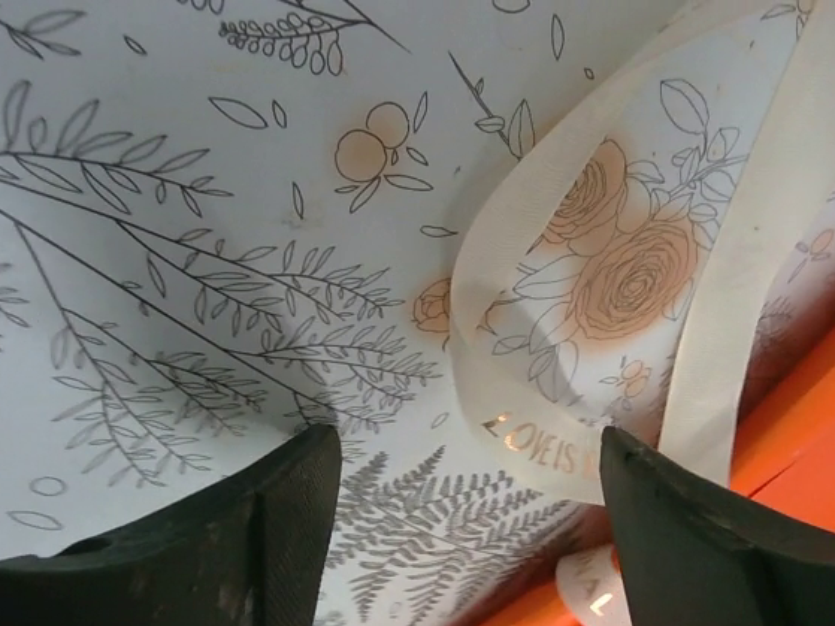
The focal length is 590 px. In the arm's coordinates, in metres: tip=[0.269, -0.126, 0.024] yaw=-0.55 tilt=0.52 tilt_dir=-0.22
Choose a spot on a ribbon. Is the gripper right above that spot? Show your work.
Ribbon: at (774, 224)
Where the gripper would land: (439, 395)
Error right in the picture ~ 0.111 m
Error up in the picture ~ 0.026 m
Picture right, in the arm's axes = (cos(yaw), sin(yaw)) = (cos(-0.55), sin(-0.55)) = (0.853, -0.523)
Picture up, in the arm's axes = (-sin(yaw), cos(yaw)) = (0.523, 0.853)
Move = error right * picture right + error up * picture up = 0.111 * (0.853, -0.523) + 0.026 * (0.523, 0.853) = (0.108, -0.036) m
Goal = tip + move = (0.269, -0.126) + (0.108, -0.036) = (0.377, -0.162) m
Length of the move = sqrt(0.108**2 + (-0.036)**2) = 0.114 m
Lined up (within 0.02 m)? 0.114 >= 0.02, so no
